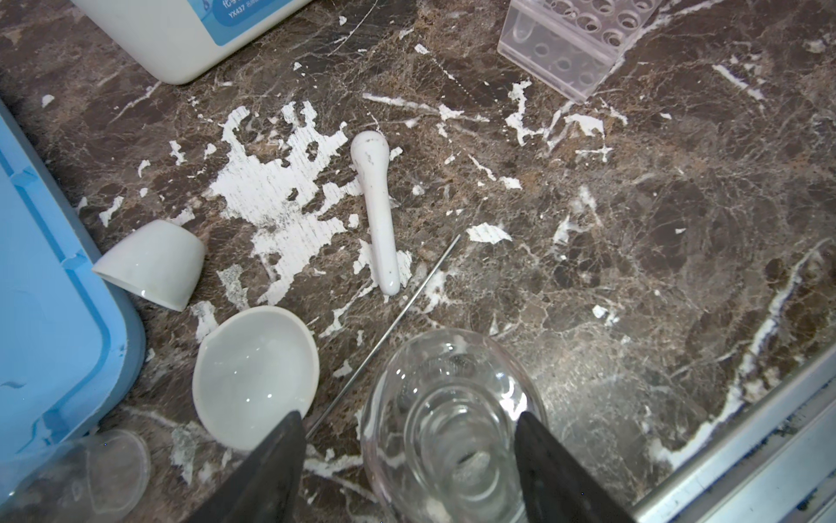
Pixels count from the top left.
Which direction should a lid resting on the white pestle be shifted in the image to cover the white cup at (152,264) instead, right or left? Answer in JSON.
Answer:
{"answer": "left"}
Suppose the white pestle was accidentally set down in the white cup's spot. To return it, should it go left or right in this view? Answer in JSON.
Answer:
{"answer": "right"}
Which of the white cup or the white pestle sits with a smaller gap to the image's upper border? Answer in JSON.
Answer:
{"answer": "the white pestle"}
